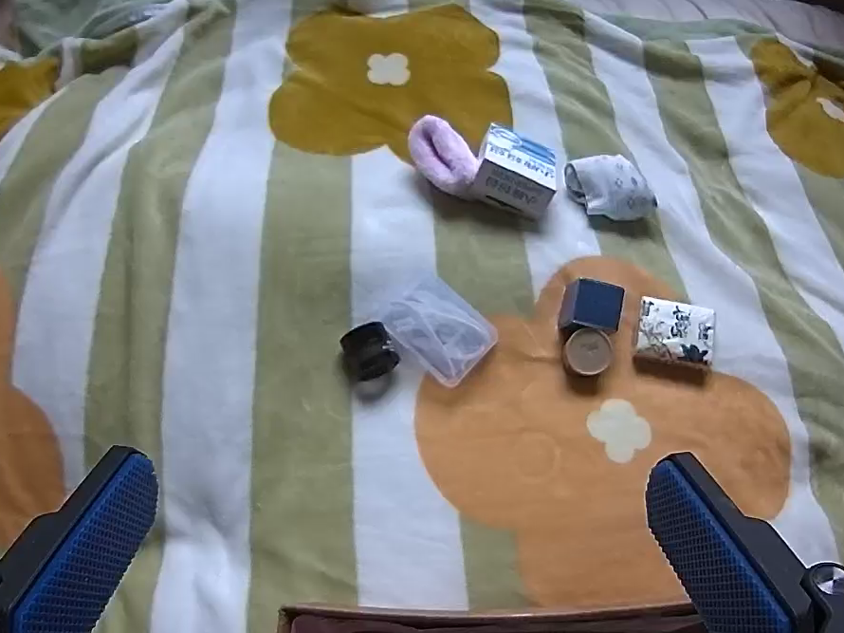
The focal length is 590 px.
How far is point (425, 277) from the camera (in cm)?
45.0
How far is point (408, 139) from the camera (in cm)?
49.7
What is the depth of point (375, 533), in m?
0.355
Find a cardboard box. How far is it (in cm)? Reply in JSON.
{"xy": [516, 172], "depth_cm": 45.4}
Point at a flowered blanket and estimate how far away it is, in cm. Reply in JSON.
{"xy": [147, 228], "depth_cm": 43.7}
